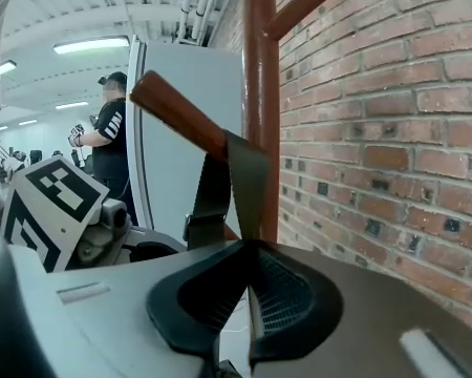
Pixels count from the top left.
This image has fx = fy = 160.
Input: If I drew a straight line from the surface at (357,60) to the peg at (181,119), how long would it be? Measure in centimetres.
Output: Around 44.4 cm.
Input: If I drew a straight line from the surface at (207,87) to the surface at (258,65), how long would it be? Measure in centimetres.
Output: Around 60.1 cm.
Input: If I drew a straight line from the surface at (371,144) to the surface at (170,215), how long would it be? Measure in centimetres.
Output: Around 75.3 cm.
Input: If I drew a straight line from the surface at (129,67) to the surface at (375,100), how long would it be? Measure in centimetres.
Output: Around 81.9 cm.
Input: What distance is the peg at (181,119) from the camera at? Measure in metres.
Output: The camera is 0.087 m from the peg at (181,119).
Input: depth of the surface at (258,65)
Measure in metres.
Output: About 0.106 m from the camera.
